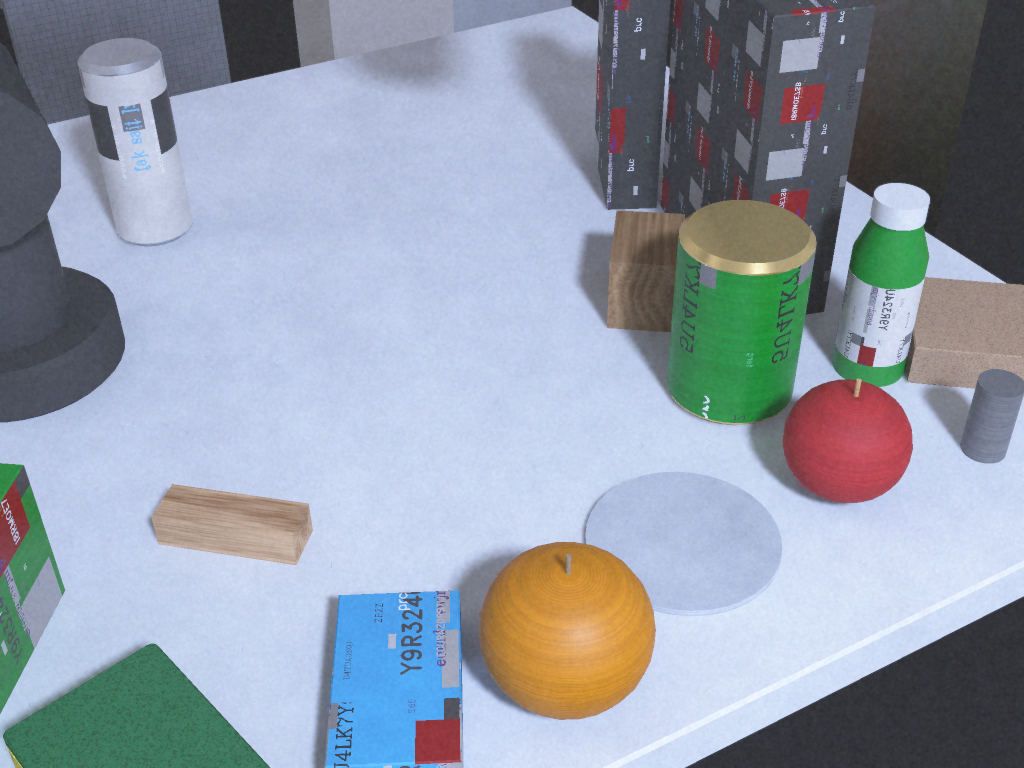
How much more remote from the camera is pixel (x=900, y=45) than the bottle seen at (x=883, y=287) (millimeters)? No need to be exact. Use a full sentence.
The range offset of pixel (x=900, y=45) beyond the bottle seen at (x=883, y=287) is 1064 mm.
Tell me how far into the scene the box seen at (x=766, y=110) sits, measured from the camera. I need it in millimeters. No need to be exact. Use a full sentence.
The distance between the lens and the box seen at (x=766, y=110) is 718 mm.
If I'm looking through this camera, how far away is the cylinder seen at (x=992, y=416) (millimeters)? No need to be exact. Use a full sentence.
From where the picture was taken, the cylinder seen at (x=992, y=416) is about 684 mm away.
So how far away from us is the coaster seen at (x=689, y=541) in this picture (millimeters)? No need to be exact. Use a full sentence.
The coaster seen at (x=689, y=541) has a depth from the camera of 653 mm.
What's the camera depth reading for pixel (x=294, y=104) (millimeters)? No need to be exact. Tell me briefly.
The distance from the camera to pixel (x=294, y=104) is 1067 mm.
How far away from the viewer does pixel (x=849, y=511) sit (millimeters)? No need to be exact. Tell me briefly.
In camera coordinates, pixel (x=849, y=511) has a depth of 674 mm.
